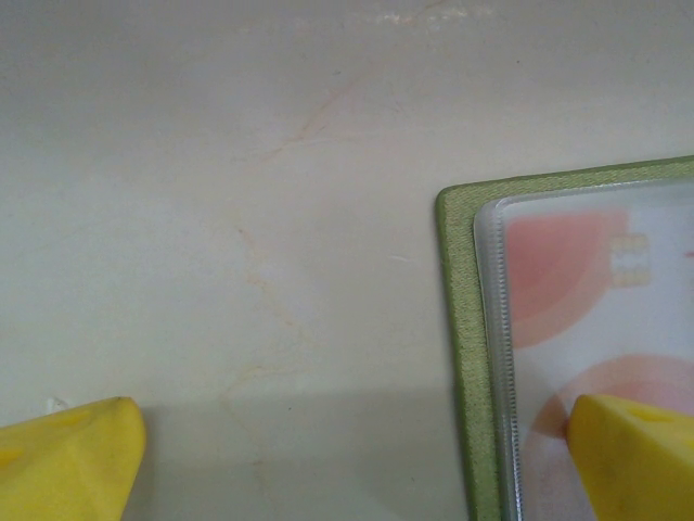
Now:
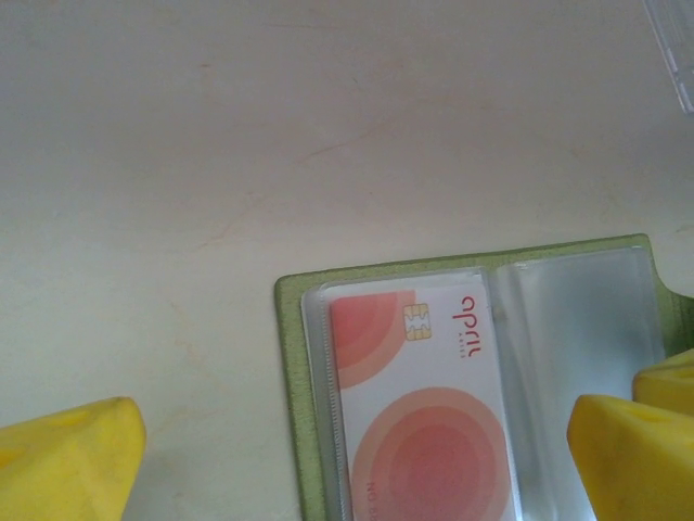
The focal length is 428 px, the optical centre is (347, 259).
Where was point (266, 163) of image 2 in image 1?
[360, 29]
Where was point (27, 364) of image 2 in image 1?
[89, 299]
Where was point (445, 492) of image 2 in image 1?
hidden
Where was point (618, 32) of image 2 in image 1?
out of view
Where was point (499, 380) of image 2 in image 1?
out of view
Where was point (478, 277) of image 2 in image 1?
out of view
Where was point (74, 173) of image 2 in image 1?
[118, 63]
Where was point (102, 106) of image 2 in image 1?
out of view
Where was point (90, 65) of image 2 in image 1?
out of view
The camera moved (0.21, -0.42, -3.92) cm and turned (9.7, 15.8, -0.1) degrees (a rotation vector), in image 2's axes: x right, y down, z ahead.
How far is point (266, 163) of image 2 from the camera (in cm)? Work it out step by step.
Same point in image 1: (360, 29)
Lens distortion: small
Corrected for the turn = (360, 29) rotated by (-9.7, -15.8, 0.1) degrees = (243, 110)
Parallax in y = 110 - 163 = -53 px
Pixels from centre = 110 - 259 = -149 px
Depth = (focal length * move down - pixels from centre * move ahead) / parallax = (428 * (-0.42) - (-149) * (-3.92)) / (-53) = (-179.76 - 584.08) / (-53) = -763.84 / (-53) = 14.4 cm
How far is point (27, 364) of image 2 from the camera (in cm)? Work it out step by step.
Same point in image 1: (89, 299)
Lens distortion: small
Corrected for the turn = (89, 299) rotated by (-9.7, -15.8, 0.1) degrees = (-125, 394)
Parallax in x = -125 - 27 = -152 px
Pixels from centre = -125 - 347 = -472 px
Depth = (focal length * move right - pixels from centre * move ahead) / parallax = (428 * 0.21 - (-472) * (-3.92)) / (-152) = (89.88 - 1850.24) / (-152) = -1760.36 / (-152) = 11.6 cm
